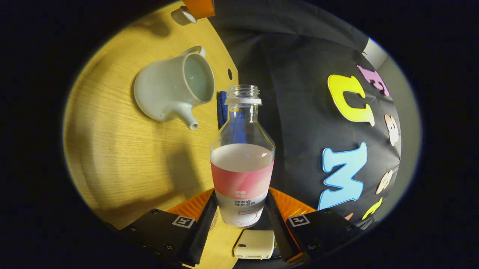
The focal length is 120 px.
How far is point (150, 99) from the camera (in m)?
0.08
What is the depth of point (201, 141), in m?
0.24
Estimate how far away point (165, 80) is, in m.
0.07
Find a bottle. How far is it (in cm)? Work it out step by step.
Location: (241, 146)
Endpoints: (209, 152), (273, 159)
Span in the image = √((273 - 209)² + (159 - 152)²) = 64 px
Real span ≈ 5.1 cm
Distance from the camera = focal length × real span / span in the image = 120 × 5.1 / 64 = 9.6 cm
